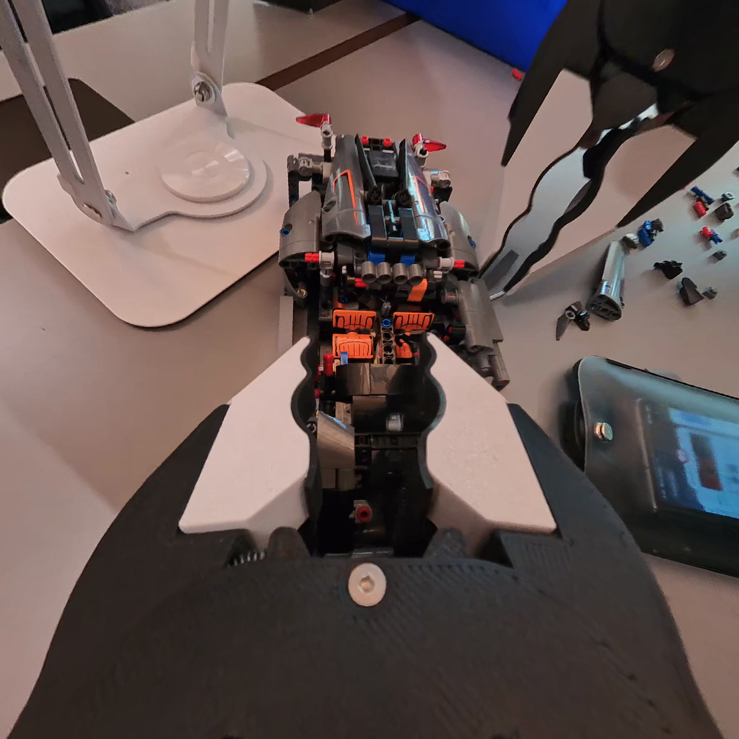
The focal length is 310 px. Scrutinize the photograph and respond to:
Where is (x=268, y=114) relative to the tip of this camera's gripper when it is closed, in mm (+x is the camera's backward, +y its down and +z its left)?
(-121, -209, 89)

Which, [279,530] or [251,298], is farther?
[251,298]

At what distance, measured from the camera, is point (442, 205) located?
0.193 m

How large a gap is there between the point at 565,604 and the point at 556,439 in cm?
16.8

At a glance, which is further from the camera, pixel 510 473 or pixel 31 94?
pixel 31 94

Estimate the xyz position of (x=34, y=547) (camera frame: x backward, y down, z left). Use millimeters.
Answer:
(-142, 82, 153)

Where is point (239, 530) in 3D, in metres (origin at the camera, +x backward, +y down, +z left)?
(-0.061, 0.032, 0.026)

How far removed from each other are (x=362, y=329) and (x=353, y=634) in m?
0.149

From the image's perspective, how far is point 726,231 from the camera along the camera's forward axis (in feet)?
0.973

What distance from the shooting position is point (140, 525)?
6.1cm

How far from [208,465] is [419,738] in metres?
0.061

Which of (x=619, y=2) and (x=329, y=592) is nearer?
(x=329, y=592)

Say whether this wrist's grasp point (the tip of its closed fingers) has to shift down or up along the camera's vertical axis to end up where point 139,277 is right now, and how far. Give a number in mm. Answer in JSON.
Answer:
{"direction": "up", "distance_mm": 43}

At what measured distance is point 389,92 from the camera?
0.315 m

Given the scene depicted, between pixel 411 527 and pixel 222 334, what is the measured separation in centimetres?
15.4

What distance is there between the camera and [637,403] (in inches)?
7.53

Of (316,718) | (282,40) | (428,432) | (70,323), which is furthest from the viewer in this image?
(282,40)

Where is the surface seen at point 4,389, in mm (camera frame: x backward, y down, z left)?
(-166, 11, 195)

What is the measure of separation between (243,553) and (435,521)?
0.042 meters

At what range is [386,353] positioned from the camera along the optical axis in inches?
6.48

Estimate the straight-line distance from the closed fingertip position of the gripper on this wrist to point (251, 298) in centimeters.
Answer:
10.1

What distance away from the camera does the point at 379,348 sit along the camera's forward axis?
0.171 metres

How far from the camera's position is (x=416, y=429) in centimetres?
14.8

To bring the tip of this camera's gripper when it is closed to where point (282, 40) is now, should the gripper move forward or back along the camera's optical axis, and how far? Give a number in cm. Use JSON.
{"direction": "forward", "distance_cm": 17.4}

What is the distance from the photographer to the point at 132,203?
214mm

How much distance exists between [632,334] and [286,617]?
0.951ft

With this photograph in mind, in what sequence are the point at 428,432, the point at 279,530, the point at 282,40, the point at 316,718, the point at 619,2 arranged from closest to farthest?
the point at 316,718, the point at 279,530, the point at 428,432, the point at 619,2, the point at 282,40
